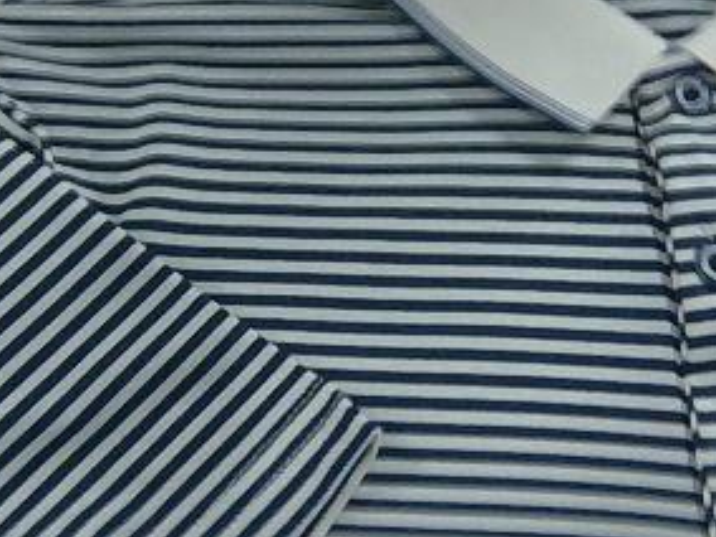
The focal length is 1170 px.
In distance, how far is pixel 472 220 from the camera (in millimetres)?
315

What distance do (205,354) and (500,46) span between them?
0.381ft

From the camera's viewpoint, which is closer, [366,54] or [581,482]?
[581,482]

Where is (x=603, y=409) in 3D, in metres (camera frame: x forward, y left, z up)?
(0.302, -0.061, -0.035)

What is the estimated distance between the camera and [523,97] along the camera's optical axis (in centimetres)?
31.8

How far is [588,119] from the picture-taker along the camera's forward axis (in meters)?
0.316

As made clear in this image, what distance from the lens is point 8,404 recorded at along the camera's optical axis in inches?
11.57

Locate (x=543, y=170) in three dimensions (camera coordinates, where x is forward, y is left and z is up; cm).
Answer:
(32.1, -5.0, 2.7)

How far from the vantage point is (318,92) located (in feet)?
1.060

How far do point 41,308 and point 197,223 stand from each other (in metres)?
0.046

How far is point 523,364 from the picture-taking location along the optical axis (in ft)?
0.999

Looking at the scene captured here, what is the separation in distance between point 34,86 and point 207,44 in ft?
0.162

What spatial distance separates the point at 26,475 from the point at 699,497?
164 millimetres

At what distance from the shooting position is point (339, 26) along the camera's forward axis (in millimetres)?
329

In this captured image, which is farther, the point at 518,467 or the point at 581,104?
the point at 581,104

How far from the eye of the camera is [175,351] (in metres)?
0.299

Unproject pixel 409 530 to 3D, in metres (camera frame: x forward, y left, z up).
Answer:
(0.292, -0.012, -0.063)

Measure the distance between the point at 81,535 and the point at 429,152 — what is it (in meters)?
0.133

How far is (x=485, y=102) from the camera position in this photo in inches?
12.81

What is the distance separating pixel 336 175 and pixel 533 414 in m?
0.080

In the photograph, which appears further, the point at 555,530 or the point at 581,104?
the point at 581,104
